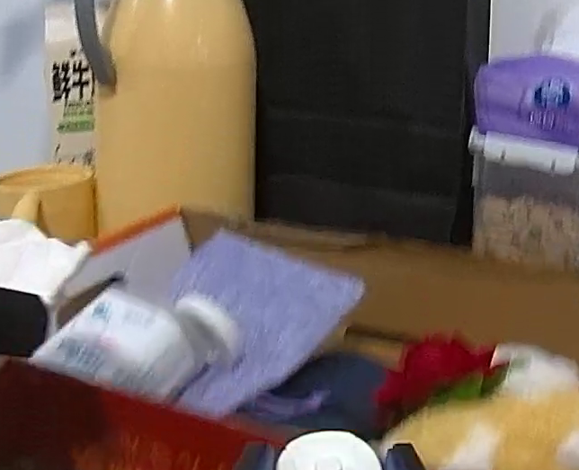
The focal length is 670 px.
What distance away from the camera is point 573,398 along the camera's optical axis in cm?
25.2

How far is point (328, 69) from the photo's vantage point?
0.599 meters

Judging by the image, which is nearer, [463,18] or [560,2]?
[463,18]

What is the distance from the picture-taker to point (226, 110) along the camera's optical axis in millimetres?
533

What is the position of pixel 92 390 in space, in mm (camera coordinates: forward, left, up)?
(241, 75, -57)

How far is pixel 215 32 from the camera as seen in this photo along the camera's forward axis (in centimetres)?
51.4

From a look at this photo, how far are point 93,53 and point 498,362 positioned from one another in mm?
379

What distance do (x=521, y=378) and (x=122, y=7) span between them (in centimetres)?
41.8

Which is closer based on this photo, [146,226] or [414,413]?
[414,413]

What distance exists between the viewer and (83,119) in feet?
2.154

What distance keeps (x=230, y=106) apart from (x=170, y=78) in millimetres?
56

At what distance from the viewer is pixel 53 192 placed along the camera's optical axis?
1.751 ft

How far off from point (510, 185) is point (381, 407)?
11.96 inches

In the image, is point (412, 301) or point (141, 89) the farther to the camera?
point (141, 89)

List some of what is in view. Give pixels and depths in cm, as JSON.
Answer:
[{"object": "white bottle", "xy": [130, 341], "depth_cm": 30.3}]

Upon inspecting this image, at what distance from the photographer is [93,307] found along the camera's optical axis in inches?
12.79

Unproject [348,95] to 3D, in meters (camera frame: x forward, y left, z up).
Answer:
(0.595, -0.052, 0.126)

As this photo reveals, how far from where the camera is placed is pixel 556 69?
492 mm
